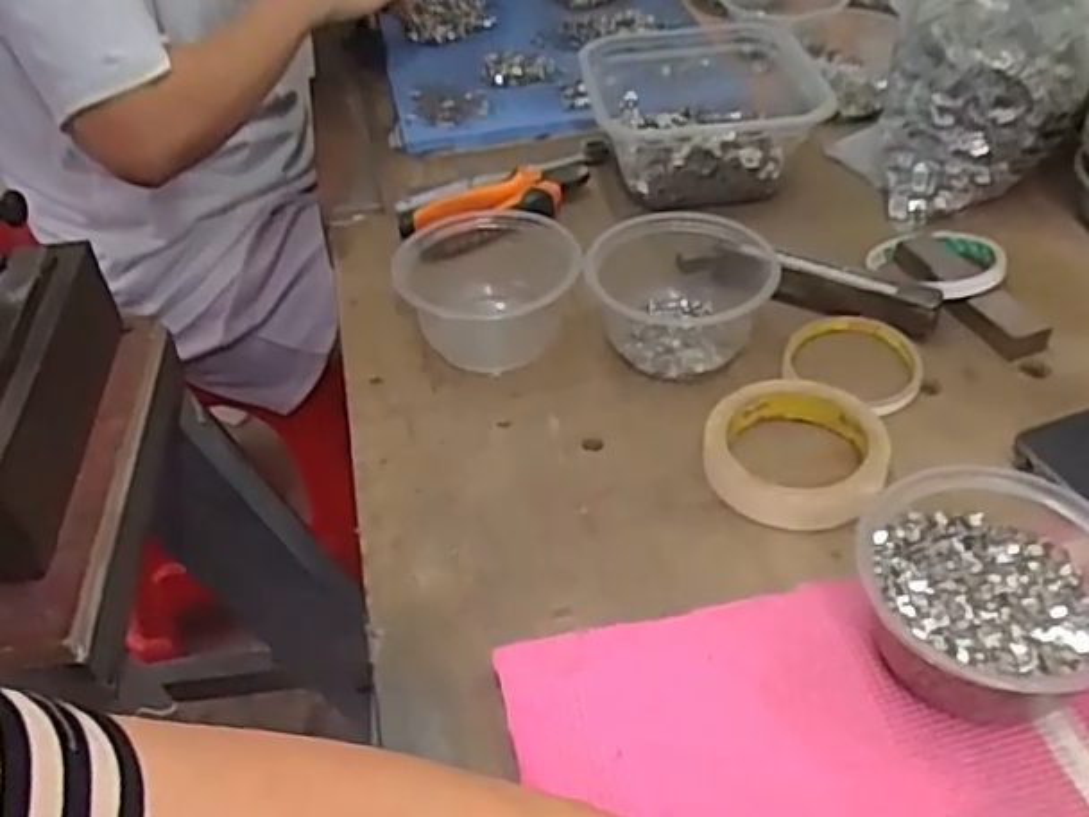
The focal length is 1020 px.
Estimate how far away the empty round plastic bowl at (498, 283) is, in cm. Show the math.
Edge pixels: (390, 274), (580, 274)
Actual span: about 12.1 cm
Span in pixels = 580 - 390 = 190 px
Distance from the camera = focal length * actual span / span in pixels = 1020 * 12.1 / 190 = 65.0 cm
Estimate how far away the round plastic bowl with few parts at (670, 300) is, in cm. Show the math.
Edge pixels: (584, 280), (780, 280)
Actual span: about 12.3 cm
Span in pixels = 780 - 584 = 196 px
Distance from the camera = focal length * actual span / span in pixels = 1020 * 12.3 / 196 = 64.0 cm
